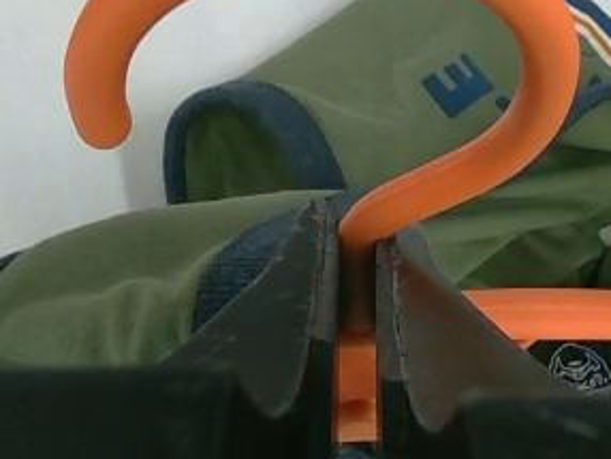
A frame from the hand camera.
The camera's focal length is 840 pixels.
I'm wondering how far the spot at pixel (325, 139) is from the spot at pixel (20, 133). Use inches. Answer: 4.1 in.
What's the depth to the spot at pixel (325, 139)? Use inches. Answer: 10.0 in.
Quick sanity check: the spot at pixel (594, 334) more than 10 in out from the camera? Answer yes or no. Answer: No.
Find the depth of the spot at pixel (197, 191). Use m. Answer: 0.267 m.
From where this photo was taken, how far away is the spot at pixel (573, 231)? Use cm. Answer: 27.3 cm.
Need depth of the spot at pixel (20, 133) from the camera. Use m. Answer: 0.280 m.
